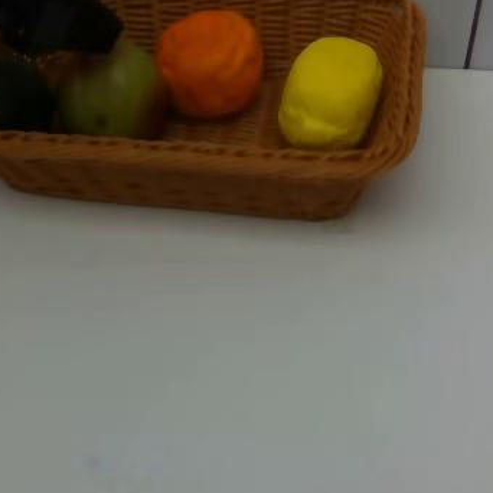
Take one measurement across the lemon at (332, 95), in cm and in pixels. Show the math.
Actual size ≈ 5.7 cm
Opposite edges: (286, 83), (375, 106)
Size in pixels = √((375 − 286)² + (106 − 83)²) = 92 px
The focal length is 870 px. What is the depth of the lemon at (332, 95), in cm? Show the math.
Distance = focal length × actual size ÷ size in pixels = 870 × 5.7 ÷ 92 = 53.9 cm
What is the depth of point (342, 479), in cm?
42.4
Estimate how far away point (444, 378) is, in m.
0.458
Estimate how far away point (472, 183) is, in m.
0.560
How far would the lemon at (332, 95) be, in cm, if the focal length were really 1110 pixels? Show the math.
Distance = focal length × actual size ÷ size in pixels = 1110 × 5.7 ÷ 92 = 68.8 cm
